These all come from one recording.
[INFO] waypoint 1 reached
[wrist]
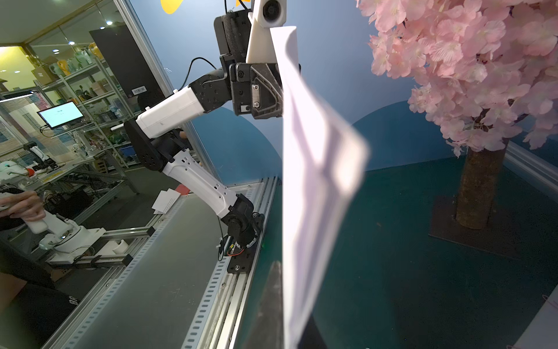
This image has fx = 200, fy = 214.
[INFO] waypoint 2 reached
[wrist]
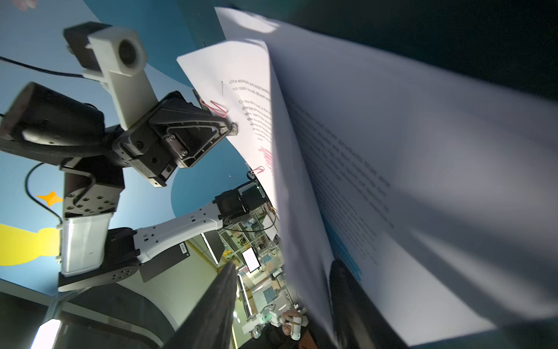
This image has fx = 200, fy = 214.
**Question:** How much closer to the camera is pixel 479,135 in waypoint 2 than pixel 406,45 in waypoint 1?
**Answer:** 25.8 centimetres

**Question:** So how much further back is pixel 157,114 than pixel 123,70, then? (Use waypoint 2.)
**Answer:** ~4.8 centimetres

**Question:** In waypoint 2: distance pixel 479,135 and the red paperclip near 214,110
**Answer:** ~21.4 centimetres

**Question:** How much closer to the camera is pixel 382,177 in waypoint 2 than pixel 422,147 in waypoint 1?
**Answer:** 61.5 centimetres

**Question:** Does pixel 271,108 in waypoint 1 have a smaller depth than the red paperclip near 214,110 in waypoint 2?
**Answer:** No

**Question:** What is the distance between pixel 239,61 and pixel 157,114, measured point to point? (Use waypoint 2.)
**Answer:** ~13.8 centimetres

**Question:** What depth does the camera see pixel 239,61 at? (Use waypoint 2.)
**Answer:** ~11.4 centimetres

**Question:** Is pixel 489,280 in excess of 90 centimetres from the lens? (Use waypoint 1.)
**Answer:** No

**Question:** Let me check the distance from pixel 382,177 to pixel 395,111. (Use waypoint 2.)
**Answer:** ~2.7 centimetres

